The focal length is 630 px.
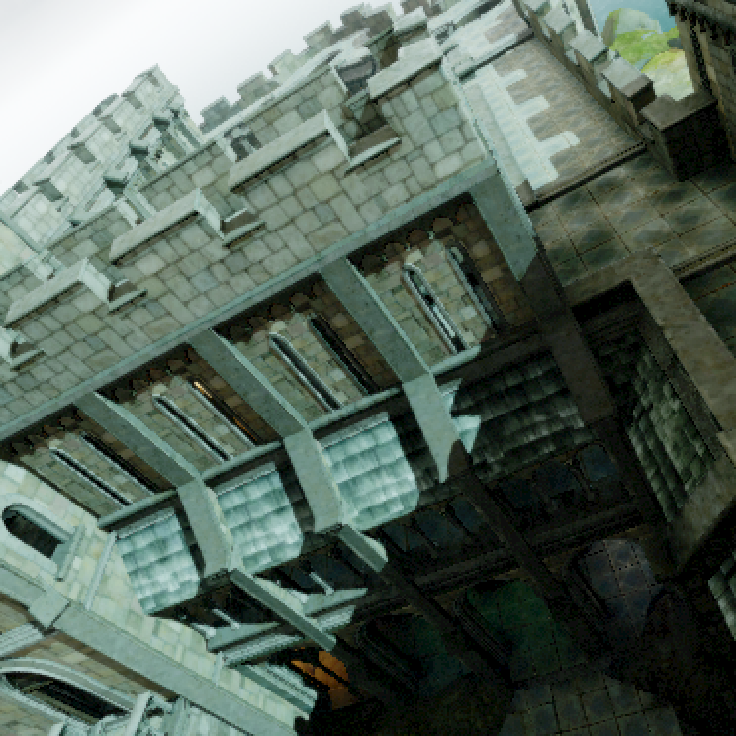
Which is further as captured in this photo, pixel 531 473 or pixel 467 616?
pixel 467 616

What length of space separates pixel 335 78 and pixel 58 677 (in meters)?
16.0

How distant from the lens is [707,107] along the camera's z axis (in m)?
13.3

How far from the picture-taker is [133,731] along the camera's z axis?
52.5ft

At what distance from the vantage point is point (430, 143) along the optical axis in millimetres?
10492

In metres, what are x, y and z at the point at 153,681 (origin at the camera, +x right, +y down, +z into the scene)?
(-5.56, 8.16, 17.10)

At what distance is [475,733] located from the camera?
62.4 feet

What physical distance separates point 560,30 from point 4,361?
19527mm

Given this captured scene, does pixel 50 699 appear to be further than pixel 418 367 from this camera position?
Yes

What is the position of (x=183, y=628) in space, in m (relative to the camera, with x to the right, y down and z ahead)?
(-5.14, 7.26, 18.27)

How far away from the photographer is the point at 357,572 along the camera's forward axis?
664 inches

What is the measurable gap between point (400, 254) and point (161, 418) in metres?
6.87

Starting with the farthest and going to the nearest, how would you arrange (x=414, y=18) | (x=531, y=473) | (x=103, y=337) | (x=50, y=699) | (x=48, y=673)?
(x=50, y=699), (x=48, y=673), (x=531, y=473), (x=103, y=337), (x=414, y=18)

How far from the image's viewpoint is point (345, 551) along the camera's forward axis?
63.8 feet

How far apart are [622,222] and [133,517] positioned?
14390mm

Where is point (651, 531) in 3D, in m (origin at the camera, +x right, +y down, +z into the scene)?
(6.89, 3.92, 15.13)

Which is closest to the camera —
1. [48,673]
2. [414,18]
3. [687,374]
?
[687,374]

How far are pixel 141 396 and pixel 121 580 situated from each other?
5.81m

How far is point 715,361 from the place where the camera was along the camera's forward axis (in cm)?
999

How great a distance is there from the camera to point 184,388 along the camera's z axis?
560 inches

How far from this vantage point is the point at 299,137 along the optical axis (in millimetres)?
10574

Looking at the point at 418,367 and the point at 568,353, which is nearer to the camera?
the point at 568,353

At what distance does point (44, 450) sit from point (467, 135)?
12.1 metres
